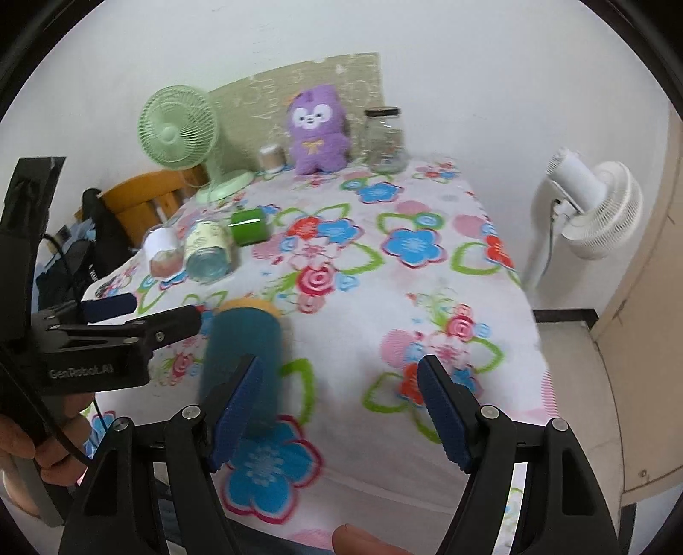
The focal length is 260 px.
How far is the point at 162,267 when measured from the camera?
0.348 meters

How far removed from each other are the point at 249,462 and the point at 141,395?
0.162m

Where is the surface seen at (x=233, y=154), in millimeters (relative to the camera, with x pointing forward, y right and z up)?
(655, -314, 402)

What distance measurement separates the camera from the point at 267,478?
15.6 centimetres

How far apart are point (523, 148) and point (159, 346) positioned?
819 mm

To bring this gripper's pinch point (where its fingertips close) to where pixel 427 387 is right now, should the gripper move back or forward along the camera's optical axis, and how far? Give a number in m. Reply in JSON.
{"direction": "back", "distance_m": 0.029}

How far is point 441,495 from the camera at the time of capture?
13.0 cm

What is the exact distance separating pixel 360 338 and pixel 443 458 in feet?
0.426

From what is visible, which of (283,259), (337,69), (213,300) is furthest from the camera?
(337,69)

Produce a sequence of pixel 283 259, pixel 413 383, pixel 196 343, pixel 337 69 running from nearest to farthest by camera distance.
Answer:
pixel 413 383, pixel 196 343, pixel 283 259, pixel 337 69

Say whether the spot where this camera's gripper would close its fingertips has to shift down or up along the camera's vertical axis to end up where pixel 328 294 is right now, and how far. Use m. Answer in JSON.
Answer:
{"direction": "up", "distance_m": 0.033}

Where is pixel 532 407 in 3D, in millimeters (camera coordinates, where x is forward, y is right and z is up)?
(157, 158, -96)

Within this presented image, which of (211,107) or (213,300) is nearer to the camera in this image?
(213,300)

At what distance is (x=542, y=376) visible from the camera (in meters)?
0.172

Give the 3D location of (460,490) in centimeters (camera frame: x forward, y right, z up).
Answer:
(12.9, 8.4, -13.9)

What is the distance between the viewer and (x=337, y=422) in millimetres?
186

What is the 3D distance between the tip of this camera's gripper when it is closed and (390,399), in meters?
0.089

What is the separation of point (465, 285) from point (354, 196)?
0.893 feet

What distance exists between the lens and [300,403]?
202 millimetres

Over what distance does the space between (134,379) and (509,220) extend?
87.8 centimetres

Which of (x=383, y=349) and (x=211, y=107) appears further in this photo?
(x=211, y=107)

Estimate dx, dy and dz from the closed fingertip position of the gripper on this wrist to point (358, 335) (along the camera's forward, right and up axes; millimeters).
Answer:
(112, 16, -5)

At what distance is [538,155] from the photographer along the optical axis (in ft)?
1.634

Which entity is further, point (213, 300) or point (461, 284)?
point (213, 300)

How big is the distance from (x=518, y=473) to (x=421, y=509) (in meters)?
0.078

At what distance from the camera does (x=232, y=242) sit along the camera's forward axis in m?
0.401

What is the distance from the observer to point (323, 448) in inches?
6.75
